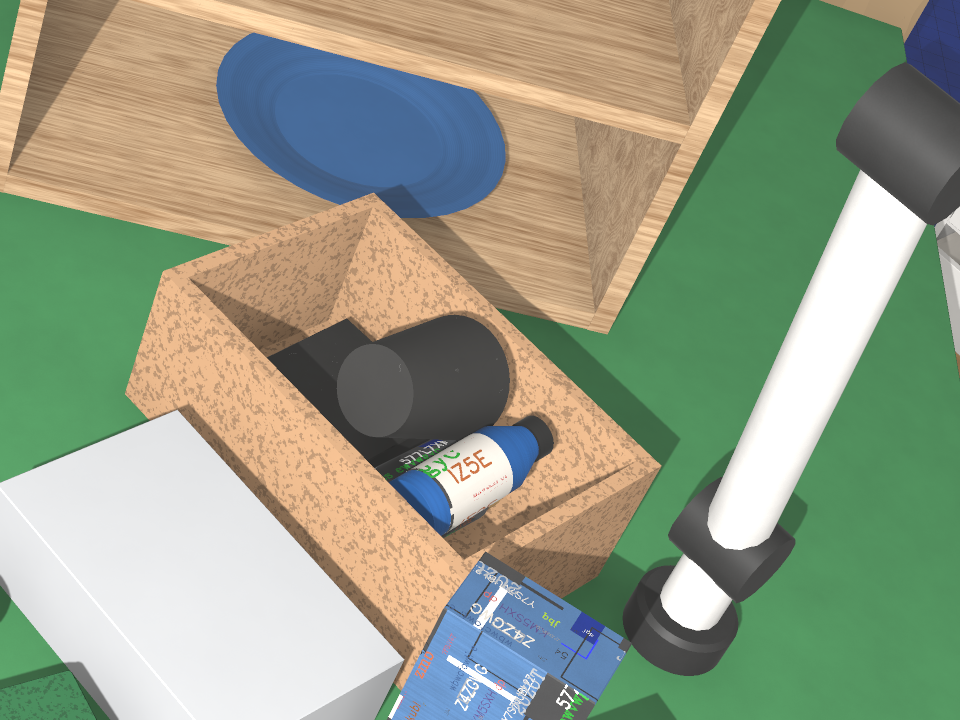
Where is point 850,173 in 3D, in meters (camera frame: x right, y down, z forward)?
(0.356, -0.179, 1.960)

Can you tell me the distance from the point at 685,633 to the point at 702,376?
317mm

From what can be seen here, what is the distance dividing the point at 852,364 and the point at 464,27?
1.536ft

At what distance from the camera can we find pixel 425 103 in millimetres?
1765

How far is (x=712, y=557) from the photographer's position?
1.357 meters

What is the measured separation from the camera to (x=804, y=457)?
126.6 cm

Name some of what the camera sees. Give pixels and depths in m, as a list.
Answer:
- cup [426, 381]: 1.325 m
- bottle [474, 472]: 1.338 m

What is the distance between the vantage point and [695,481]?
5.158 ft

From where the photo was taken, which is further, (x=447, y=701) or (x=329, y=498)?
(x=329, y=498)

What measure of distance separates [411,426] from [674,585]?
22.2 cm

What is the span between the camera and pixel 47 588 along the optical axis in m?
1.244

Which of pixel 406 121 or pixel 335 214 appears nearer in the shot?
pixel 335 214

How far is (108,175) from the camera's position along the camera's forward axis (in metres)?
1.570

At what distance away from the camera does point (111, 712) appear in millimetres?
1237

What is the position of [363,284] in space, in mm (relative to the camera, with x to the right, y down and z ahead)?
(-87, -56, 1518)

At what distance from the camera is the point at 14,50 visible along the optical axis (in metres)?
1.456

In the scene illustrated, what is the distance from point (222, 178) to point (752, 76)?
0.644 metres

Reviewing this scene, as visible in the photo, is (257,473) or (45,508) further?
(257,473)
